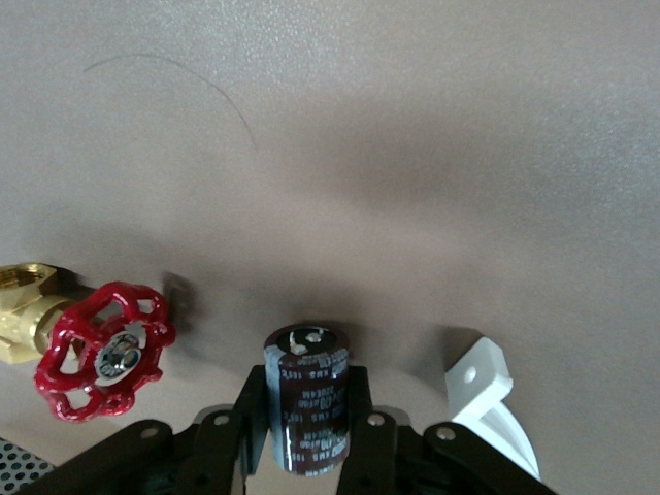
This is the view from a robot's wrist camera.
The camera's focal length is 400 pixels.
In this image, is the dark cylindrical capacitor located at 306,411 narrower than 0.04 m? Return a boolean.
True
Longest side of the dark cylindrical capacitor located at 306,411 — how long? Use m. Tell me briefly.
My estimate is 0.051 m.
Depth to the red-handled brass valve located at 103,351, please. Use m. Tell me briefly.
Its depth is about 0.134 m.
